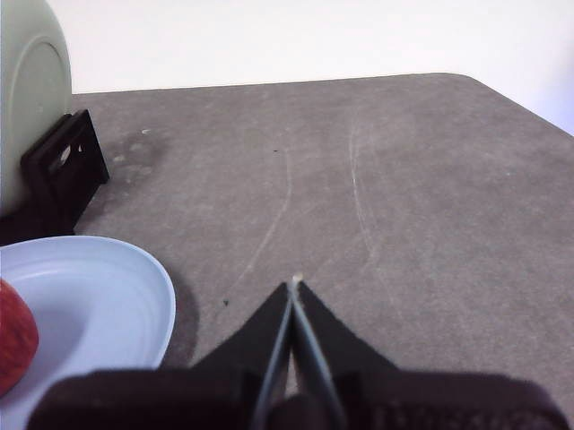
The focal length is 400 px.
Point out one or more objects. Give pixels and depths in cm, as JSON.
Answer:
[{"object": "blue plate", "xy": [99, 296], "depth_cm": 28.9}]

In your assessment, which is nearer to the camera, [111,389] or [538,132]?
[111,389]

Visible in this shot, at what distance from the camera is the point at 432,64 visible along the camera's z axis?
71.7 cm

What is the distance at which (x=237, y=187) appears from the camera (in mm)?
415

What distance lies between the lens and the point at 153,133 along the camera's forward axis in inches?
20.83

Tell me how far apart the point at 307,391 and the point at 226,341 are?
2.6 centimetres

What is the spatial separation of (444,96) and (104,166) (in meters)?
0.498

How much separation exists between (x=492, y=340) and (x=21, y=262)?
331 mm

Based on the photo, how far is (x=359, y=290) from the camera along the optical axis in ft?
0.959

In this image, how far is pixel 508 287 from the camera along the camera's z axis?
29.2cm

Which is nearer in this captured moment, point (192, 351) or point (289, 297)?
point (289, 297)

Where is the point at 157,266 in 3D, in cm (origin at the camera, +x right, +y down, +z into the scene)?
(-9.4, 3.7, 28.0)

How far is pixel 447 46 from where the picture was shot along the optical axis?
0.701 meters

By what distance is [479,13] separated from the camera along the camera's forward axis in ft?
2.219

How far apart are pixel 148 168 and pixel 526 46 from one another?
0.679 m

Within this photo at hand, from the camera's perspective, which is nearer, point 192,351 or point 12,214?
point 192,351

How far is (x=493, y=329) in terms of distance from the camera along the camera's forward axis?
10.30 inches

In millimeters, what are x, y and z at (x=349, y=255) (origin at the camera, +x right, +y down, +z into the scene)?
(44, 34, 324)
